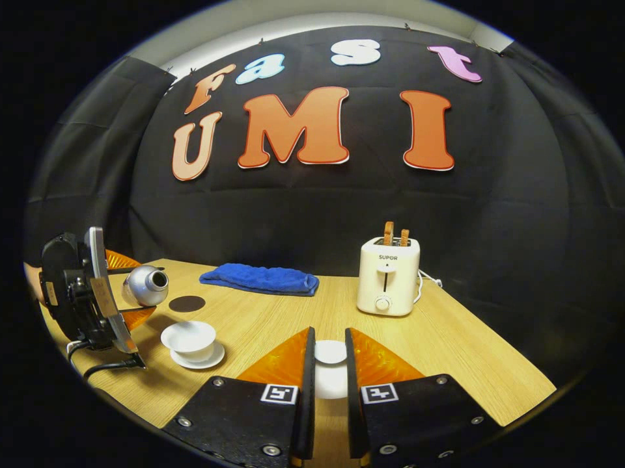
- lens-to-cream toaster at x=387, y=277 distance: 362mm
- lens-to-folded blue cloth at x=260, y=279 distance: 561mm
- lens-to-wooden table at x=469, y=351 distance: 207mm
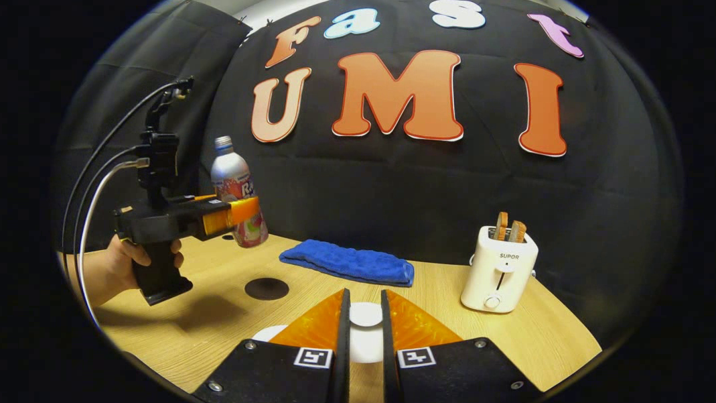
- lens-to-coaster at x=266, y=288 distance: 393mm
- lens-to-folded blue cloth at x=347, y=263 distance: 512mm
- lens-to-white toaster at x=498, y=270 distance: 285mm
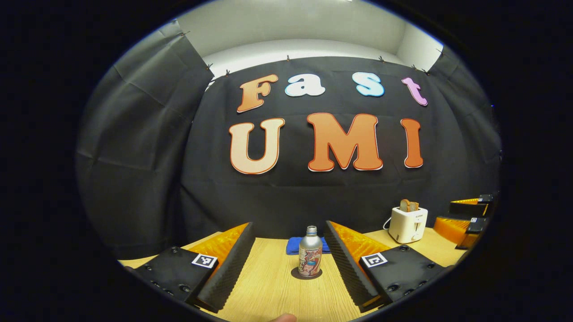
- lens-to-folded blue cloth at x=293, y=245 distance: 486mm
- lens-to-spot at pixel x=274, y=236 distance: 608mm
- lens-to-spot at pixel x=215, y=76 distance: 929mm
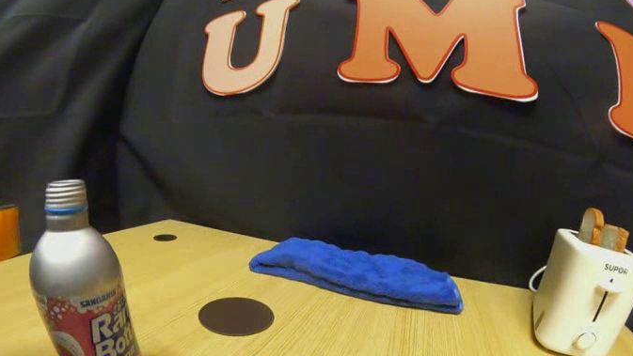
- lens-to-spot at pixel x=389, y=85 distance: 527mm
- lens-to-spot at pixel x=550, y=232 distance: 411mm
- lens-to-folded blue towel at x=356, y=271 distance: 451mm
